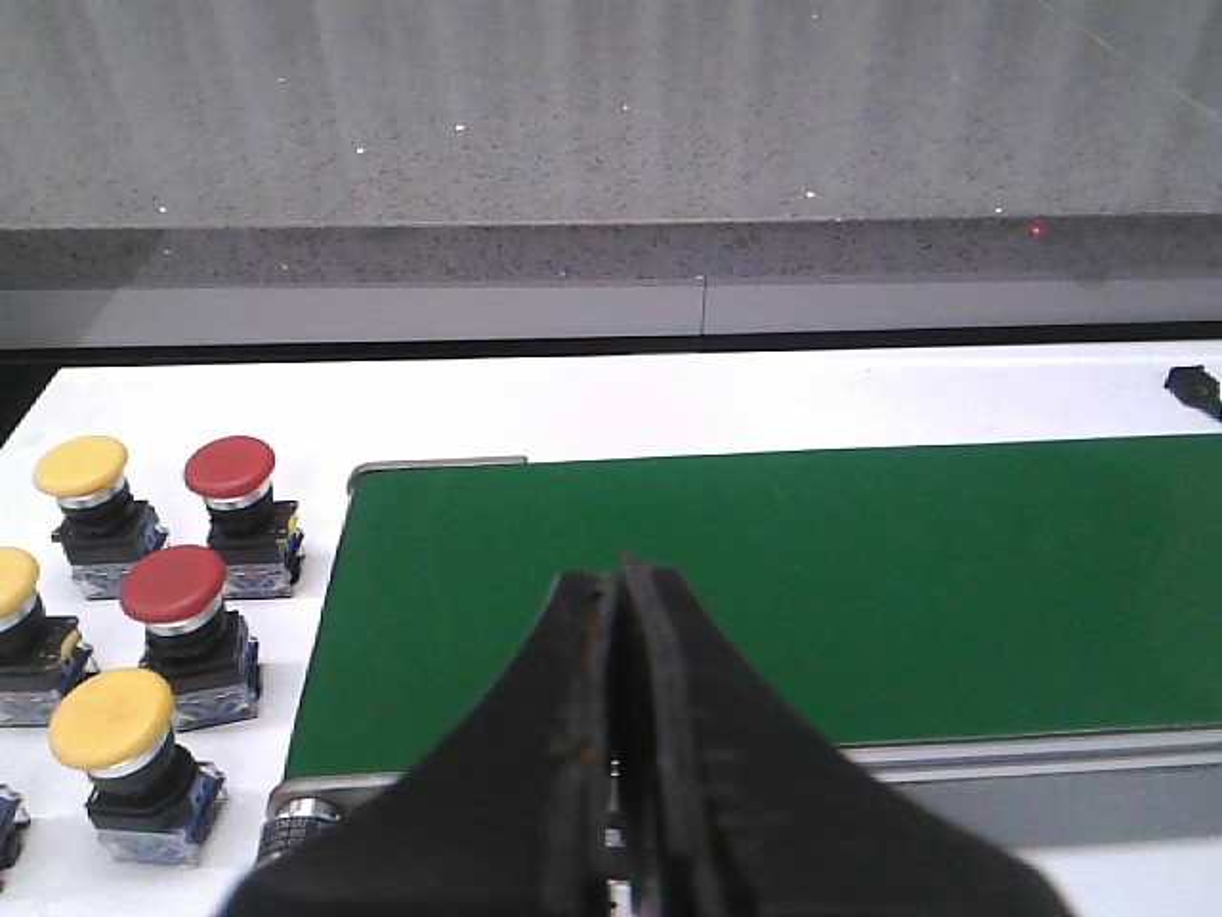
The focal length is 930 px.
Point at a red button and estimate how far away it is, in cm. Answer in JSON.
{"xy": [172, 583], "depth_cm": 35.7}
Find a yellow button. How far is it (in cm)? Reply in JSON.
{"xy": [117, 715], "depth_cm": 31.2}
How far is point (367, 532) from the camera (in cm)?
38.8
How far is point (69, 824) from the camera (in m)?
0.36
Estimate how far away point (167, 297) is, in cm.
58.3
